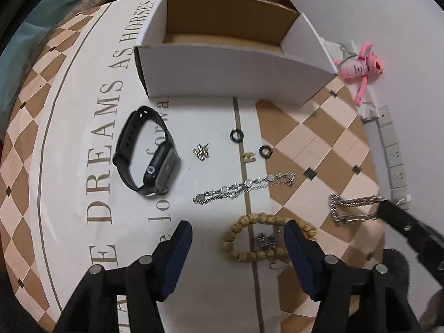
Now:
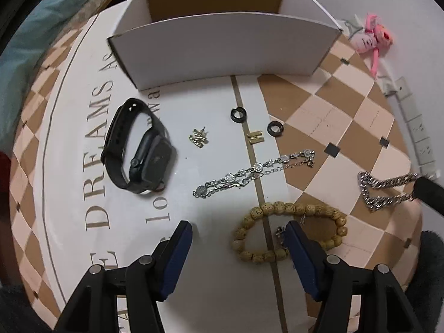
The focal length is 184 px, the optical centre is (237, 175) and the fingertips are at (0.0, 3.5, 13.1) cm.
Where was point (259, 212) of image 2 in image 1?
[247, 220]
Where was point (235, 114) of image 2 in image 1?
[234, 135]
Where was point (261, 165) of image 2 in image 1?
[251, 181]
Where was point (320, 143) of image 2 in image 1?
[301, 167]
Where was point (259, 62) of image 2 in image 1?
[259, 91]
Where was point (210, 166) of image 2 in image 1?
[208, 177]
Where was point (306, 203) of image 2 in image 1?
[284, 216]
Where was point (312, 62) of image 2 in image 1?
[305, 96]
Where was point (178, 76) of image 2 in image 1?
[188, 92]
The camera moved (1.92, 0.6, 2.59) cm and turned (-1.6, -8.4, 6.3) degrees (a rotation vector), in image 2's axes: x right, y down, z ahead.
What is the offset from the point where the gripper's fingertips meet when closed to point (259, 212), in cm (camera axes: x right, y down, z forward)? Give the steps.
Match in image 1: (247, 220)
Lens distortion: small
Without the rotation = (247, 220) rotated by (1.6, 8.4, -6.3) degrees = (279, 213)
Parallax in x = 279 - 259 = 20 px
Pixels from centre = 279 - 237 = 42 px
Depth = (focal length · move right - pixels from centre · move ahead) / parallax = (184 · 1.92 - 42 · 2.59) / 20 = (353.28 - 108.78) / 20 = 244.5 / 20 = 12.2 cm
Right of the camera = (x - centre x) · depth / focal length = (259 - 237) · 12.2 / 184 = 1.5 cm
Down from the camera = (y - centre y) · depth / focal length = (212 - 175) · 12.2 / 184 = 2.5 cm
From the fingertips = (right, down, depth) - fingertips = (1.5, 2.5, 12.2) - (0.0, 3.5, 13.1) = (1.5, -1.0, -0.9) cm
Between the fingers? maybe
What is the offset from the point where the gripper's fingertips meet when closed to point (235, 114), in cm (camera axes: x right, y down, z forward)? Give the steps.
Match in image 1: (234, 135)
Lens distortion: small
Without the rotation = (234, 135) rotated by (1.6, 8.4, -6.3) degrees = (256, 128)
Parallax in x = 256 - 235 = 21 px
Pixels from centre = 256 - 237 = 19 px
Depth = (focal length · move right - pixels from centre · move ahead) / parallax = (184 · 1.92 - 19 · 2.59) / 21 = (353.28 - 49.21) / 21 = 304.07 / 21 = 14.5 cm
Right of the camera ≈ -0.1 cm
Down from the camera ≈ -5.0 cm
From the fingertips = (right, down, depth) - fingertips = (-0.1, -5.0, 14.5) - (0.0, 3.5, 13.1) = (-0.1, -8.5, 1.4) cm
Between the fingers? no
